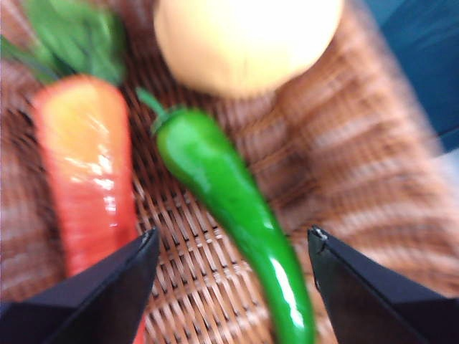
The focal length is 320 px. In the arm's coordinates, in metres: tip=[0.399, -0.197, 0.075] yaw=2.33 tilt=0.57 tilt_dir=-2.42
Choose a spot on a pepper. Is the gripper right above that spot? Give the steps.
Pepper: pixel (227, 204)
Spot straight below the gripper: (233, 238)
Error right in the picture ≈ -0.003 m
Error up in the picture ≈ 0.015 m
Picture right, in the arm's axes = (cos(yaw), sin(yaw)) = (cos(2.33), sin(2.33)) = (-0.688, 0.725)
Picture up, in the arm's axes = (-sin(yaw), cos(yaw)) = (-0.725, -0.688)
Move = error right * picture right + error up * picture up = -0.003 * (-0.688, 0.725) + 0.015 * (-0.725, -0.688) = (-0.009, -0.012) m
Goal = tip + move = (0.399, -0.197) + (-0.009, -0.012) = (0.390, -0.209) m
Length of the move = sqrt((-0.009)^2 + (-0.012)^2) = 0.015 m
Lined up (within 0.02 m)? 0.015 < 0.02, so yes
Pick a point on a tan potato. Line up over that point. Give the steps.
Tan potato: pixel (247, 39)
Spot straight below the gripper: (233, 238)
Error right in the picture ≈ 0.005 m
Error up in the picture ≈ 0.084 m
Picture right, in the arm's axes = (cos(yaw), sin(yaw)) = (cos(2.33), sin(2.33)) = (-0.688, 0.725)
Picture up, in the arm's axes = (-sin(yaw), cos(yaw)) = (-0.725, -0.688)
Move = error right * picture right + error up * picture up = 0.005 * (-0.688, 0.725) + 0.084 * (-0.725, -0.688) = (-0.064, -0.054) m
Goal = tip + move = (0.399, -0.197) + (-0.064, -0.054) = (0.335, -0.251) m
Length of the move = sqrt((-0.064)^2 + (-0.054)^2) = 0.084 m
Lined up to begin with (within 0.02 m)? 0.084 >= 0.02, so no
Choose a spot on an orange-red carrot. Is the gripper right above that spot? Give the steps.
Orange-red carrot: pixel (84, 168)
Spot straight below the gripper: (233, 238)
Error right in the picture ≈ -0.070 m
Error up in the picture ≈ 0.032 m
Picture right, in the arm's axes = (cos(yaw), sin(yaw)) = (cos(2.33), sin(2.33)) = (-0.688, 0.725)
Picture up, in the arm's axes = (-sin(yaw), cos(yaw)) = (-0.725, -0.688)
Move = error right * picture right + error up * picture up = -0.070 * (-0.688, 0.725) + 0.032 * (-0.725, -0.688) = (0.025, -0.073) m
Goal = tip + move = (0.399, -0.197) + (0.025, -0.073) = (0.424, -0.270) m
Length of the move = sqrt(0.025^2 + (-0.073)^2) = 0.077 m
Lined up (within 0.02 m)? 0.077 >= 0.02, so no
